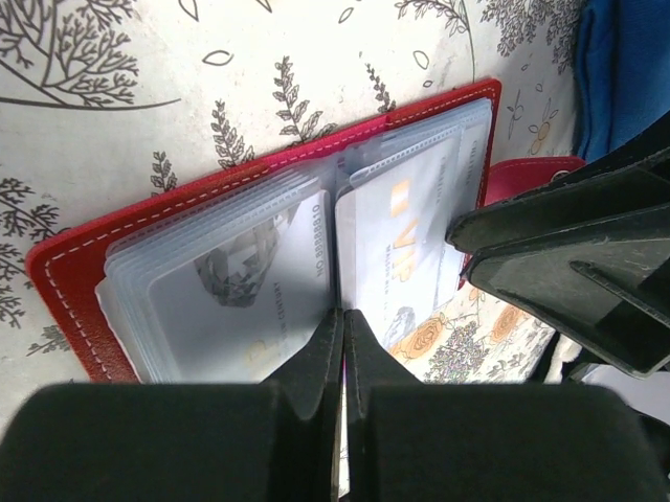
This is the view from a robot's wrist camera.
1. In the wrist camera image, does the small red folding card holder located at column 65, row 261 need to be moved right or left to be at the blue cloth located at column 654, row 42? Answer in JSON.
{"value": "right"}
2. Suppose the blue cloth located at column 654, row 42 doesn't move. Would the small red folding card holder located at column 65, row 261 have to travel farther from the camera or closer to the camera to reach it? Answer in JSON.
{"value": "farther"}
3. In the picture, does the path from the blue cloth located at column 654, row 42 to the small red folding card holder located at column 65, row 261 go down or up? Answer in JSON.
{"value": "down"}
